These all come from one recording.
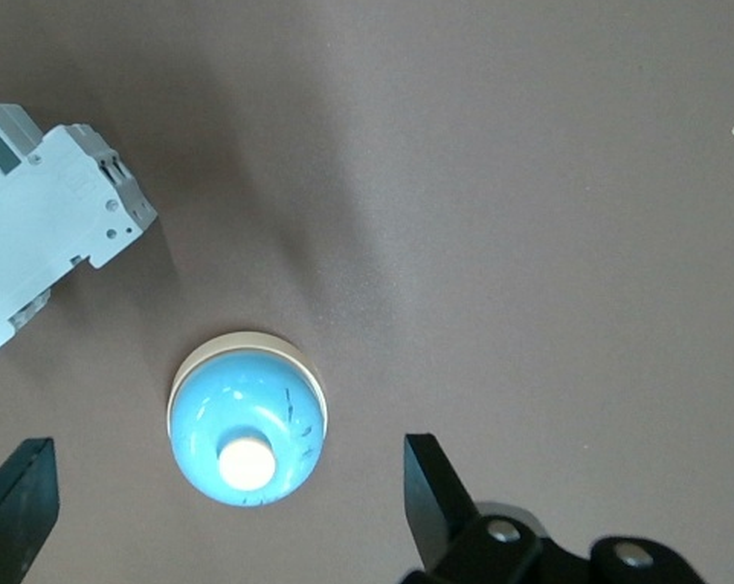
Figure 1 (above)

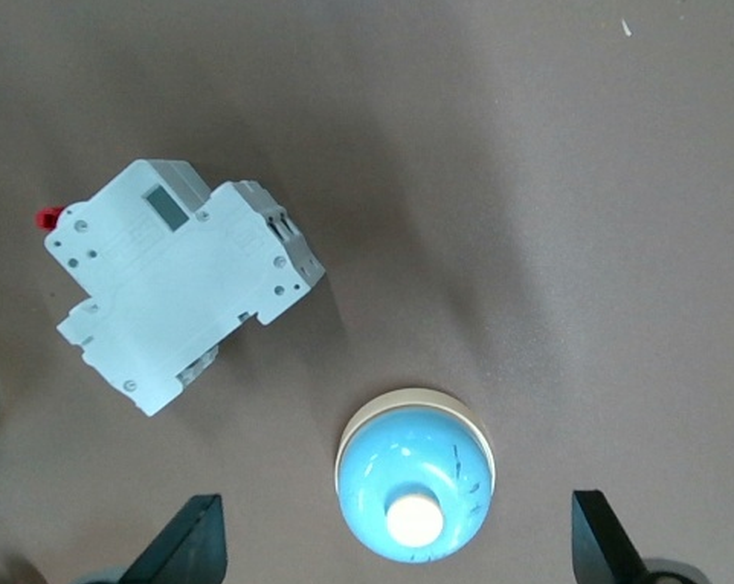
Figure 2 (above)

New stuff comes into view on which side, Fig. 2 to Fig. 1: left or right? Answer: right
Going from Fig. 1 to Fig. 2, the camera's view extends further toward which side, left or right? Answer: left
